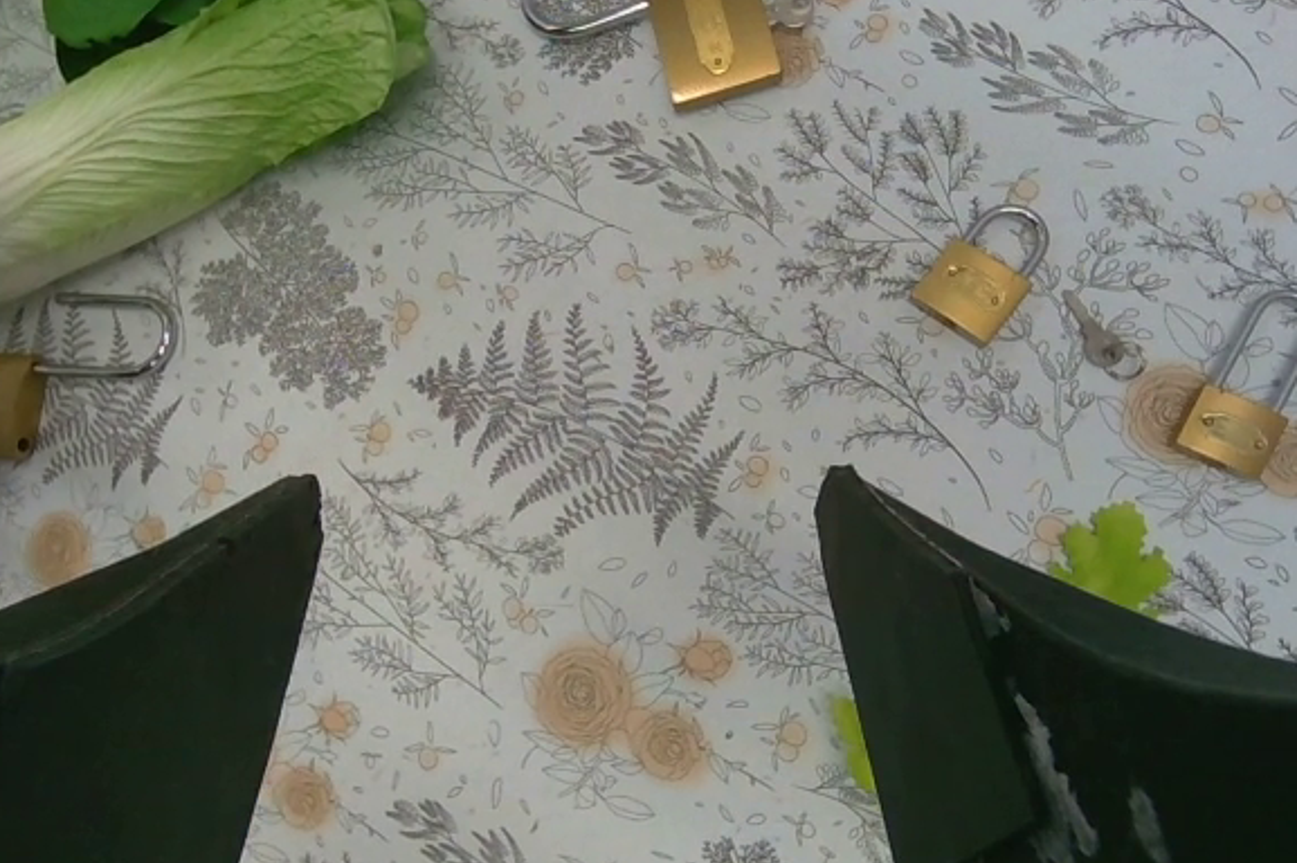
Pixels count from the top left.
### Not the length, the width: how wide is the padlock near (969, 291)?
roughly 1.4 inches

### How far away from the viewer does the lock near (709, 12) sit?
roughly 15.7 inches

